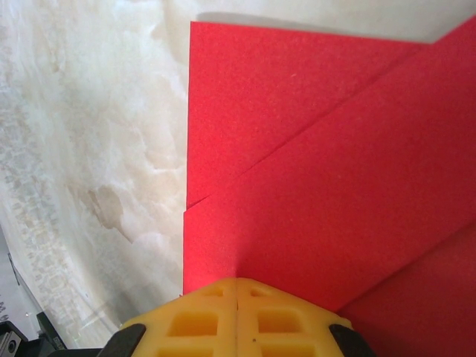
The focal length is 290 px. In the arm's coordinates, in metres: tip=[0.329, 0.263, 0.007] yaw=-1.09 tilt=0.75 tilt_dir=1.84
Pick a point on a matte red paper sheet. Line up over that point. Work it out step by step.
Matte red paper sheet: at (335, 221)
Spot straight below the gripper: (241, 291)
Gap right in the picture ≈ 0.029 m
Gap up in the picture ≈ 0.034 m
Picture right, in the arm's axes = (cos(yaw), sin(yaw)) = (cos(-1.09), sin(-1.09)) = (0.462, -0.887)
Picture up, in the arm's axes = (-sin(yaw), cos(yaw)) = (0.887, 0.462)
Move = gap right × picture right + gap up × picture up = 0.029 × (0.462, -0.887) + 0.034 × (0.887, 0.462) = (0.044, -0.010) m
Goal = tip + move = (0.329, 0.263) + (0.044, -0.010) = (0.373, 0.253) m
Length of the move = √(0.044² + (-0.010)²) = 0.045 m
Lined up to begin with (within 0.02 m)? 0.045 ≥ 0.02, so no
